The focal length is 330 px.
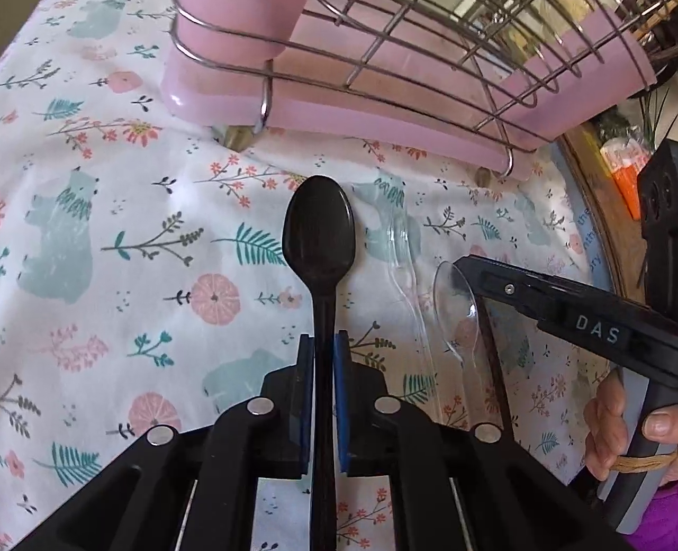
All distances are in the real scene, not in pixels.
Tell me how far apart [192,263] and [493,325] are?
176 millimetres

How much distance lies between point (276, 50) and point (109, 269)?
0.390 ft

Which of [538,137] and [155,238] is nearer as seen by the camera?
[155,238]

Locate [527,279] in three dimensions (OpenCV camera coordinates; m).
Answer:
(0.092, 0.003, 0.139)

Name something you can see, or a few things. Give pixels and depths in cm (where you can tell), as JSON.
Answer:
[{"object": "spoon", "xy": [319, 228], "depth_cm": 14.7}, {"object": "pink-trayed wire dish rack", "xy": [428, 43]}, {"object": "floral cloth", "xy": [57, 238], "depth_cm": 10.1}]

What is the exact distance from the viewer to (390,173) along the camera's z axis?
18.9 centimetres

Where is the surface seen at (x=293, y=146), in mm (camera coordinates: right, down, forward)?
(-24, -69, 164)

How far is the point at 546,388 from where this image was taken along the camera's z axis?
0.664 ft

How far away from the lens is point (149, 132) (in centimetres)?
12.9

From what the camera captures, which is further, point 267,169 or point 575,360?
point 575,360

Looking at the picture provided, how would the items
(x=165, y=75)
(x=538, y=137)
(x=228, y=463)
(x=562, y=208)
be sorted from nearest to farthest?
1. (x=228, y=463)
2. (x=165, y=75)
3. (x=538, y=137)
4. (x=562, y=208)

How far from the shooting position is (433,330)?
0.558ft

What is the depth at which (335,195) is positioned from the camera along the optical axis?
154 millimetres

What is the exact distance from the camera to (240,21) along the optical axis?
94 millimetres

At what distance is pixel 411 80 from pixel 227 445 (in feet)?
0.534

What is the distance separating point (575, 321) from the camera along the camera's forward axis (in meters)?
0.101

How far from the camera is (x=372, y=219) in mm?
170

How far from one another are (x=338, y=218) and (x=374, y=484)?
0.422ft
